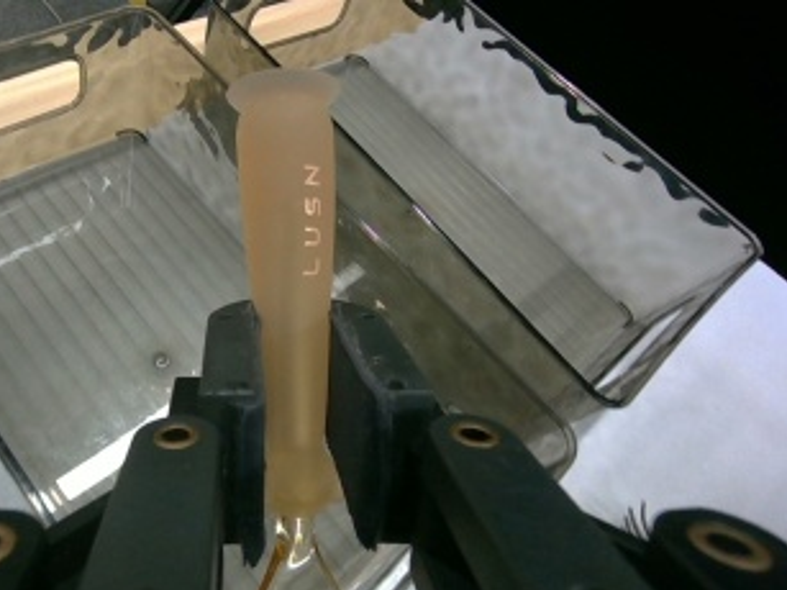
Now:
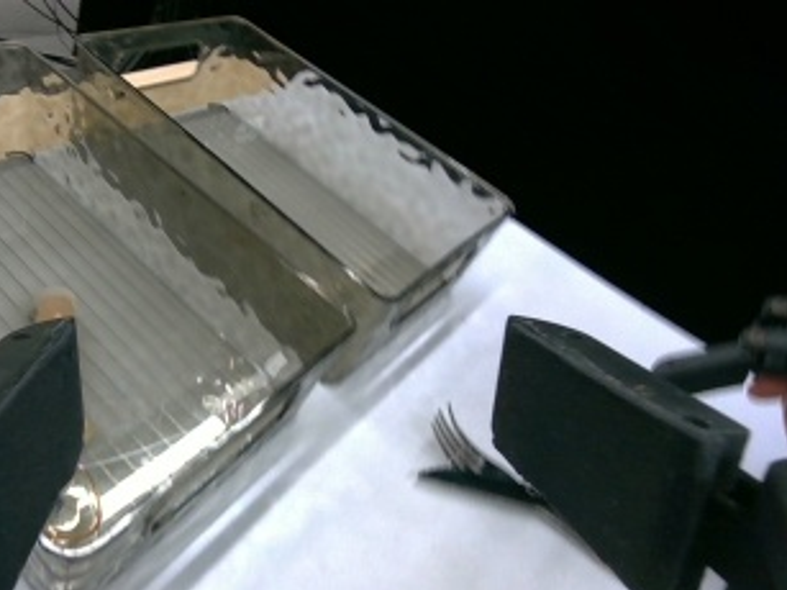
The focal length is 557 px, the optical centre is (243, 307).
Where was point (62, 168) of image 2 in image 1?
[183, 155]
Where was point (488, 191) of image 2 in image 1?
[725, 217]
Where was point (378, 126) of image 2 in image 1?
[576, 114]
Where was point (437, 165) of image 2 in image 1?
[651, 172]
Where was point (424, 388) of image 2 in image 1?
[600, 460]
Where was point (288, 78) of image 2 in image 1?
[456, 31]
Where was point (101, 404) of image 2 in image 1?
hidden
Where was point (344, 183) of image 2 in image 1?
[511, 174]
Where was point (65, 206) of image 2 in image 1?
[185, 205]
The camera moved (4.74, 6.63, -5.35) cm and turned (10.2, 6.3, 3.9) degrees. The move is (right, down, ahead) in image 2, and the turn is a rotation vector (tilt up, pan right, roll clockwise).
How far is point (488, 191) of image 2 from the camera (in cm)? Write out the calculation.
Match in image 1: (725, 217)
Lens distortion: small
Corrected for the turn = (725, 217) rotated by (-10.2, -6.3, -3.9) degrees = (617, 293)
Parallax in x = 617 - 488 = 129 px
Pixels from centre = 617 - 243 = 374 px
Depth = (focal length × move right - pixels from centre × move ahead) / parallax = (557 × 4.74 - 374 × (-5.35)) / 129 = (2640.18 - (-2000.9)) / 129 = 4641.08 / 129 = 36.0 cm
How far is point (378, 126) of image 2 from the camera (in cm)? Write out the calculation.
Match in image 1: (576, 114)
Lens distortion: small
Corrected for the turn = (576, 114) rotated by (-10.2, -6.3, -3.9) degrees = (476, 209)
Parallax in x = 476 - 378 = 98 px
Pixels from centre = 476 - 243 = 233 px
Depth = (focal length × move right - pixels from centre × move ahead) / parallax = (557 × 4.74 - 233 × (-5.35)) / 98 = (2640.18 - (-1246.55)) / 98 = 3886.73 / 98 = 39.7 cm
